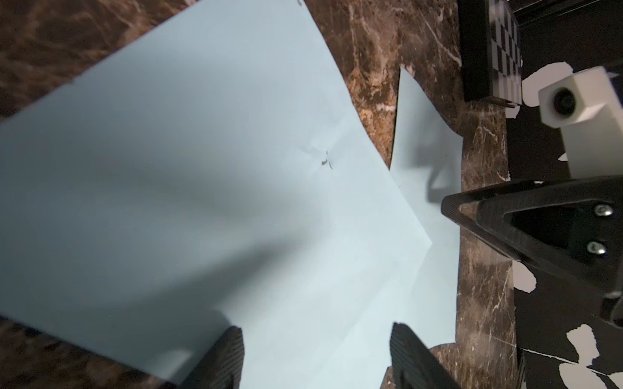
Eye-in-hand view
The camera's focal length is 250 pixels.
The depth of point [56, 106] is 7 centimetres.
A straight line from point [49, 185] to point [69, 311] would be 3 centimetres long.
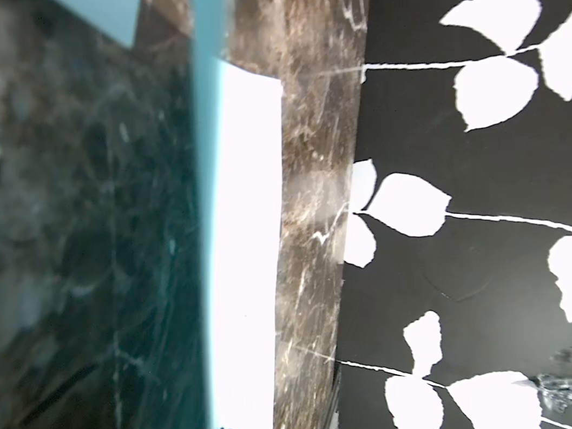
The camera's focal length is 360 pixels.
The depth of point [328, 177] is 30 centimetres.
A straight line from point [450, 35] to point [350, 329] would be 38 centimetres long.
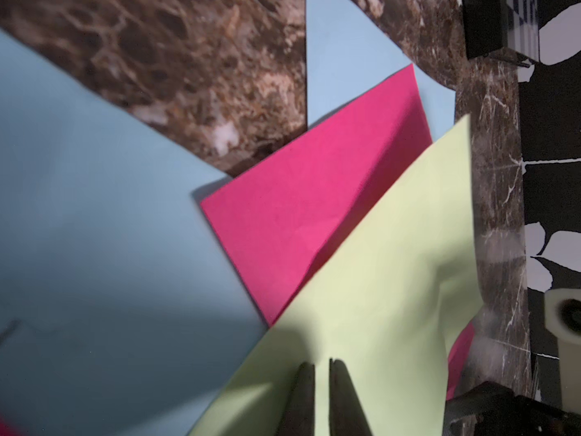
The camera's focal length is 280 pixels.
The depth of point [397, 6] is 14 centimetres.
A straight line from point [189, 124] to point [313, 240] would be 5 centimetres long.
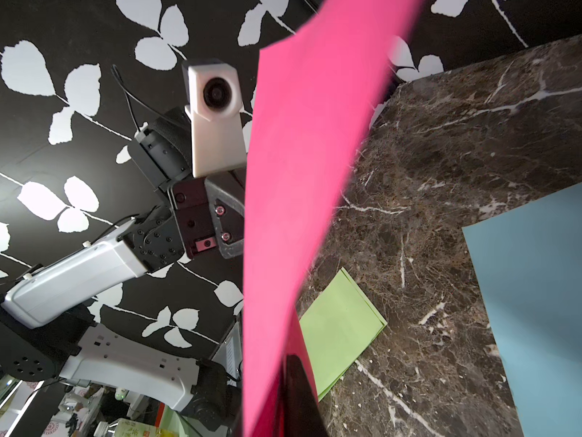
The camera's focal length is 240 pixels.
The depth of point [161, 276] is 68 centimetres.
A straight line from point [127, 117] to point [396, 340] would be 68 centimetres long.
